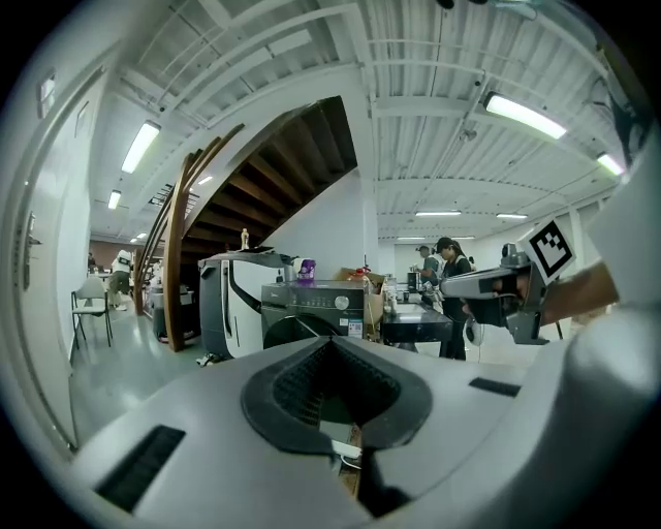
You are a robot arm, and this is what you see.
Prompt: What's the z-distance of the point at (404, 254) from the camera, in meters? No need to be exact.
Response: 5.73 meters

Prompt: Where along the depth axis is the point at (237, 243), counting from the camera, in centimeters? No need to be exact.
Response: 216 centimeters

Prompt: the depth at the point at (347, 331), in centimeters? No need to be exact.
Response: 71 centimeters

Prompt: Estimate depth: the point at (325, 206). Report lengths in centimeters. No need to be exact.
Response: 225 centimeters

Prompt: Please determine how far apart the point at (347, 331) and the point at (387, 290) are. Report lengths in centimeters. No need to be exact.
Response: 90 centimeters

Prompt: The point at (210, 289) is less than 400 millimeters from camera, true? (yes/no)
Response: no

